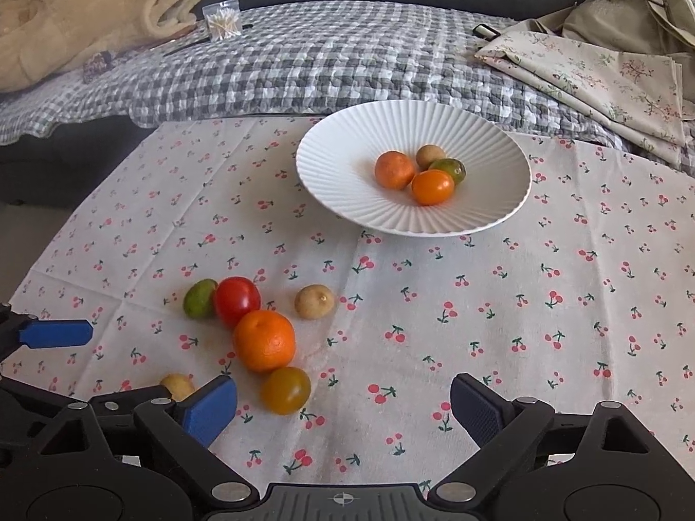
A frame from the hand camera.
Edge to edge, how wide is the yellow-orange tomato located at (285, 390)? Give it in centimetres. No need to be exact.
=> 3 cm
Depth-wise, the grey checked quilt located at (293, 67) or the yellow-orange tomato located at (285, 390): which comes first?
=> The yellow-orange tomato
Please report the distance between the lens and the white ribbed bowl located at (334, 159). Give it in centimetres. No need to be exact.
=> 36 cm
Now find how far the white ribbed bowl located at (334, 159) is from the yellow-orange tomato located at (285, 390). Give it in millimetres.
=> 228 mm
